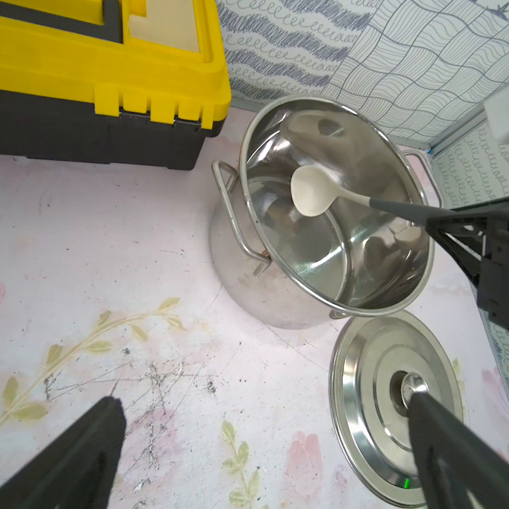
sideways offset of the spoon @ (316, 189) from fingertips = right: 0.08 m
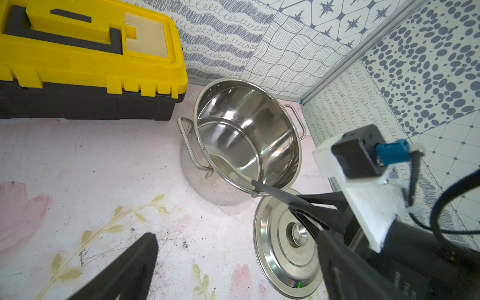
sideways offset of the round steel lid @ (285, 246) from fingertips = right: 0.13 m
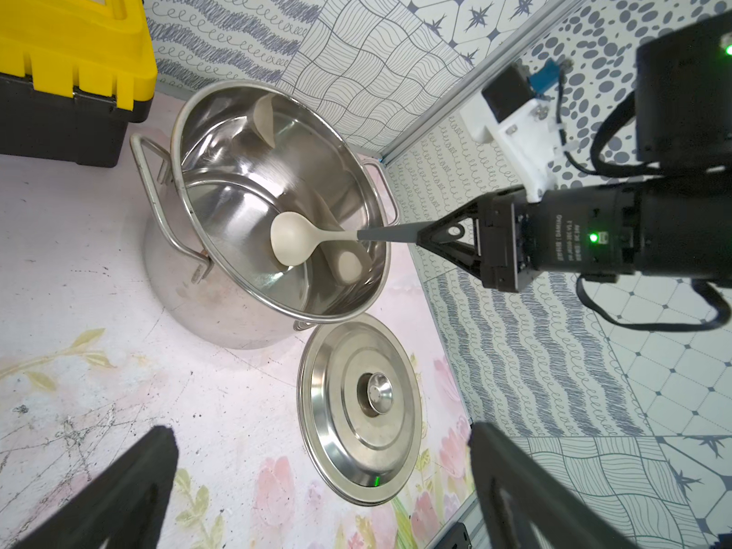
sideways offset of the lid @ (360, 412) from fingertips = right: 0.06 m
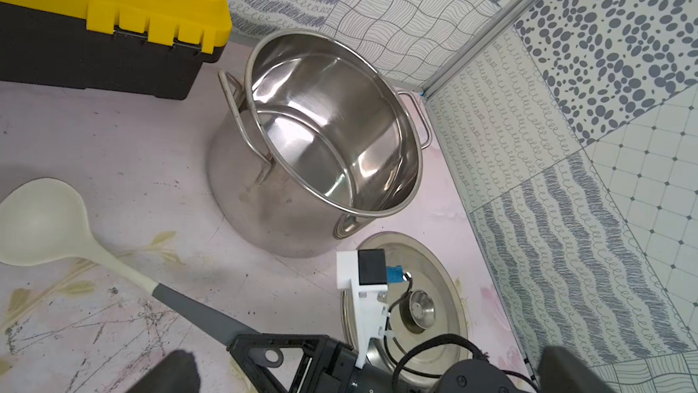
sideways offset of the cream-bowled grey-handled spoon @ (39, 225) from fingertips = left: 0.32 m
